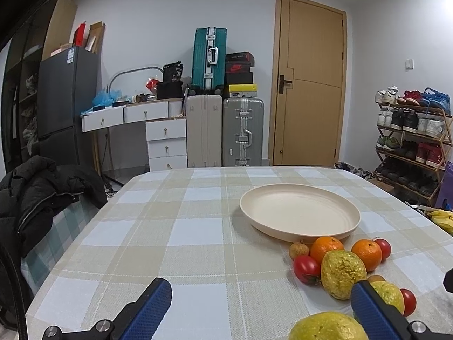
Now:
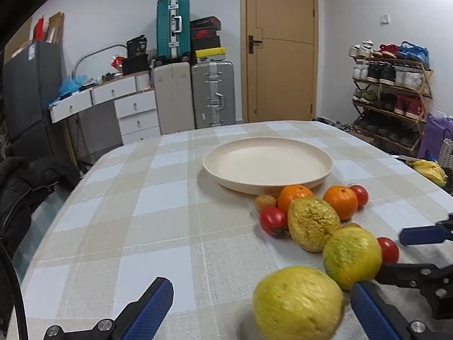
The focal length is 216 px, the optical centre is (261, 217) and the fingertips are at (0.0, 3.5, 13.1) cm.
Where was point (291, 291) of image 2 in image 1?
[326, 331]
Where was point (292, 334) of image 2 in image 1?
out of view
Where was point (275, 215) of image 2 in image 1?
[309, 264]
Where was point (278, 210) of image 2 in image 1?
[311, 259]
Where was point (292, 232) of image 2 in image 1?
[324, 281]
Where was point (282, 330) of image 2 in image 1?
out of view
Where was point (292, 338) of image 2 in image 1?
out of view
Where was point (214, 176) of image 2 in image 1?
[249, 219]
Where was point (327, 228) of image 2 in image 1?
[356, 279]
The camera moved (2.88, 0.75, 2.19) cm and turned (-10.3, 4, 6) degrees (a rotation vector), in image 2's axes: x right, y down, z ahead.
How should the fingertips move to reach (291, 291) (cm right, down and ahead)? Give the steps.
Same point in image 1: (326, 331)
Lens distortion: too large to triangulate
Depth by eye: about 12.5 cm
Right of the camera: about 1.8 cm
Down from the camera: about 4.5 cm
Offset = (right, down, depth) - fingertips = (1.8, 4.5, 12.5) - (0.0, 3.5, 13.1) = (1.8, 1.0, -0.6) cm
Is that point where the fingertips would close? yes
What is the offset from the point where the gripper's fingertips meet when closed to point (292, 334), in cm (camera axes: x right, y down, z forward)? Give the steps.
Same point in image 1: out of view, so can't triangulate
Depth by eye: about 11.6 cm
Right of the camera: about 1.9 cm
Down from the camera: about 7.1 cm
Offset = (right, down, depth) - fingertips = (1.9, 7.1, 11.6) - (0.0, 3.5, 13.1) = (1.9, 3.6, -1.5) cm
Is that point where the fingertips would close? no
